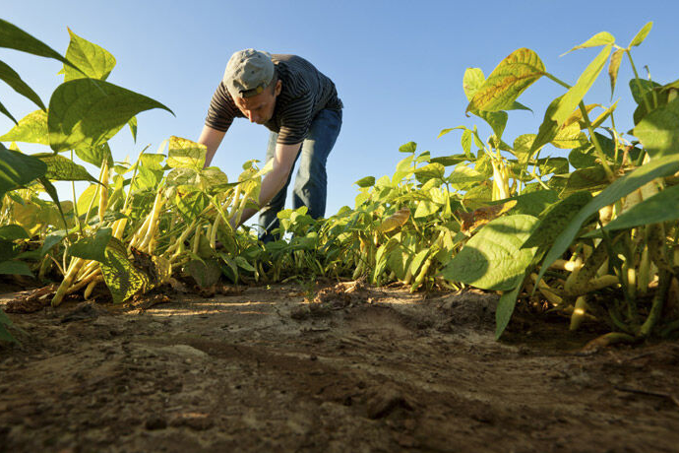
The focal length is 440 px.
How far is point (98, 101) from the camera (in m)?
0.745
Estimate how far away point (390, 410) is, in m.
0.578
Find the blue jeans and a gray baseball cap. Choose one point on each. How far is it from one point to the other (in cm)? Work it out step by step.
Blue jeans: at (306, 172), depth ≈ 220.7 cm
Gray baseball cap: at (248, 73), depth ≈ 167.5 cm
Difference across the image ≈ 36.0 cm
Depth difference = 220.7 - 167.5 = 53.2 cm
Total distance = √(difference across the image² + depth difference²) = √(36.0² + 53.2²) = 64.2 cm
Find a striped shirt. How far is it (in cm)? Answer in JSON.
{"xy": [287, 103], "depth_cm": 195.1}
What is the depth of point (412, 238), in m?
1.232
